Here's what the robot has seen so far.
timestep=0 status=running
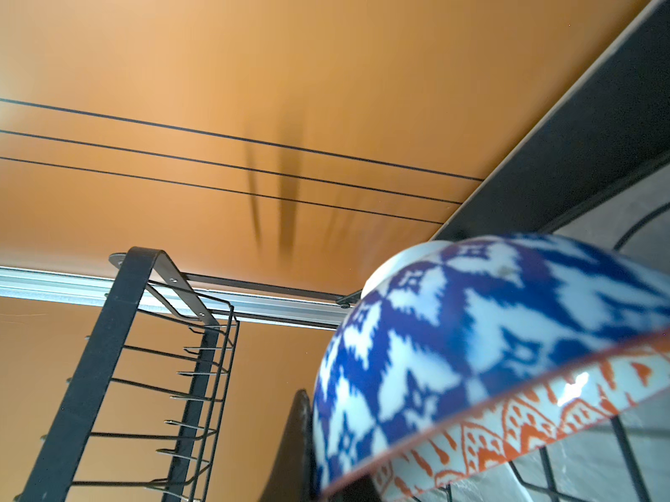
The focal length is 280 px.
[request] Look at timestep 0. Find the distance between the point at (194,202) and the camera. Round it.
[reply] 13 inches.
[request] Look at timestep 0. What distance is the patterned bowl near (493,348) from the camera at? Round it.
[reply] 2 inches.
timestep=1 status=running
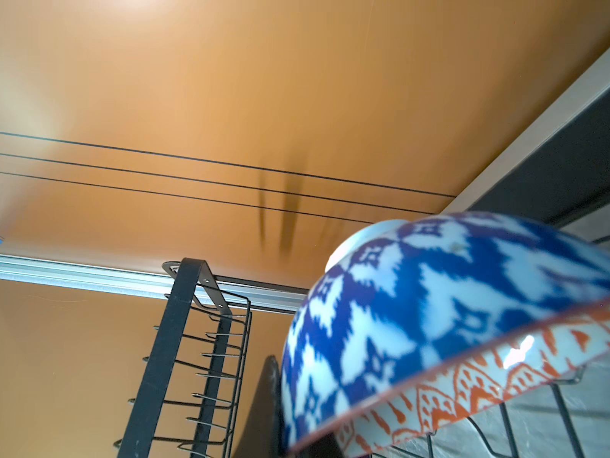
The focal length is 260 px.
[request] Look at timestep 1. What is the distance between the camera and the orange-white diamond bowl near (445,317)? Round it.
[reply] 2 inches.
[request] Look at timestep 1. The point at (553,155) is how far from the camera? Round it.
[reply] 7 inches.
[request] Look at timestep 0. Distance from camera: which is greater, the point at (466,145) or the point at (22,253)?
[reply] The point at (22,253).
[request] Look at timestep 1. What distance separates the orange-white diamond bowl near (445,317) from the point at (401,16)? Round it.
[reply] 7 inches.
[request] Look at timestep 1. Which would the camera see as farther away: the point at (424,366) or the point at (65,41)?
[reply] The point at (65,41).
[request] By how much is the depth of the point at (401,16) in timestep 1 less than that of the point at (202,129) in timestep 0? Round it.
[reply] 3 inches.
